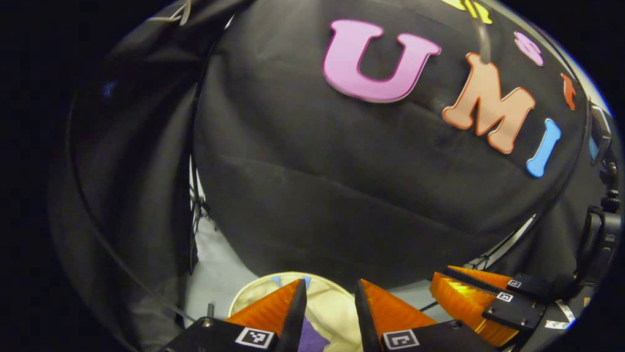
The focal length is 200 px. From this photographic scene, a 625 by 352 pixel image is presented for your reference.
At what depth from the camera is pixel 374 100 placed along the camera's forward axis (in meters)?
0.461

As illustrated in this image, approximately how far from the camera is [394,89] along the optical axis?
435 millimetres

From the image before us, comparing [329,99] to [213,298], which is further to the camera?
[213,298]

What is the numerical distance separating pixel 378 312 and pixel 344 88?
0.526 metres

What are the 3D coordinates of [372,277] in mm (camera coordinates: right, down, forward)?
(255, 499, 712)

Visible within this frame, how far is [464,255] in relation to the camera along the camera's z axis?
1.753 ft

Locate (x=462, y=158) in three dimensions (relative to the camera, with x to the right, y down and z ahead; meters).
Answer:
(0.434, -0.073, 0.452)

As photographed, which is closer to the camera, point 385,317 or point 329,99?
point 385,317

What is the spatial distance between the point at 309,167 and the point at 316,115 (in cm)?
16.3

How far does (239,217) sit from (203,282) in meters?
0.487

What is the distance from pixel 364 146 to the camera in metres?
0.513

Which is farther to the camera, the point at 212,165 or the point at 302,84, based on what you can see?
the point at 212,165

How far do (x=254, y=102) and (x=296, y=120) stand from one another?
139 millimetres

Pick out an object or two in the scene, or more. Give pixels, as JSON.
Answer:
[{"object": "purple garment", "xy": [310, 344]}, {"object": "mount", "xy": [598, 242]}, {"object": "round cream laundry hamper", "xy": [335, 316]}]

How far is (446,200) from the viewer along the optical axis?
0.525 meters

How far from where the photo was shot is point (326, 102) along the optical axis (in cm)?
48.7

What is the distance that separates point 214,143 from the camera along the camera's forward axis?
0.556 metres

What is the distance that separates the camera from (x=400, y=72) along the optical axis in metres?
0.409
